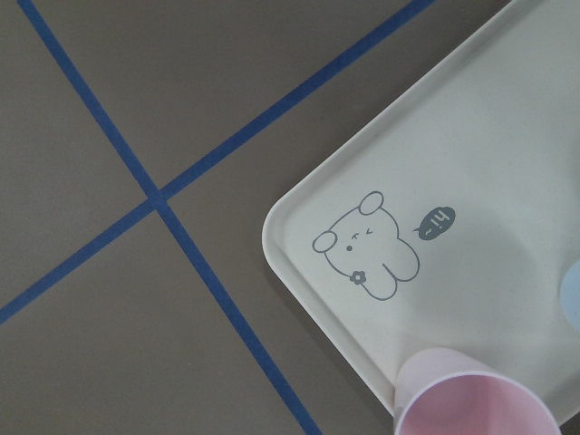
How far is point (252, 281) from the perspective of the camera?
298 millimetres

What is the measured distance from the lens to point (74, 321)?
31.4 cm

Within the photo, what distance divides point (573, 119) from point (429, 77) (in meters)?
0.098

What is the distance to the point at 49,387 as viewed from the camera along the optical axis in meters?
0.314

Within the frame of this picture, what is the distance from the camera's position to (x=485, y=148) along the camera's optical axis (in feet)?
0.916

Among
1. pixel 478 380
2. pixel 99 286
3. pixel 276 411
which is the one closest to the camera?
pixel 478 380

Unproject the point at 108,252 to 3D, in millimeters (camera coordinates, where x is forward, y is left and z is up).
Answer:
(312, 135, -24)

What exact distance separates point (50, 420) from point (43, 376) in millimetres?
33

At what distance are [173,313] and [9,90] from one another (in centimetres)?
21.9

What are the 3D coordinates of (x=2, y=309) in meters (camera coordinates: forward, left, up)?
(0.322, 0.221, -0.069)

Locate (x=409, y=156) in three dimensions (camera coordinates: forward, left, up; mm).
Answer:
(285, -80, 43)

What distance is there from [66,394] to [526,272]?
1.102 feet

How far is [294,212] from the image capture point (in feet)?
0.959

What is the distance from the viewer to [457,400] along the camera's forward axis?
0.274m

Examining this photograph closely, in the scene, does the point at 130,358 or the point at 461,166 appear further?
the point at 130,358

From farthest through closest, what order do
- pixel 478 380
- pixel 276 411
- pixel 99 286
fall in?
pixel 99 286
pixel 276 411
pixel 478 380

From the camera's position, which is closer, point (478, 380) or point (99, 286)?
point (478, 380)

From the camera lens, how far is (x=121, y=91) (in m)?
0.317

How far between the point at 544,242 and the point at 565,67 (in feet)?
0.380

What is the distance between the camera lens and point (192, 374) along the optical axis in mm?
300

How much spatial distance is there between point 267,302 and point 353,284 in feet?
0.201

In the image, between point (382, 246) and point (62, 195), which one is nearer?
point (382, 246)

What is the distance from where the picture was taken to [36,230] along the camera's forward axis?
0.321 m
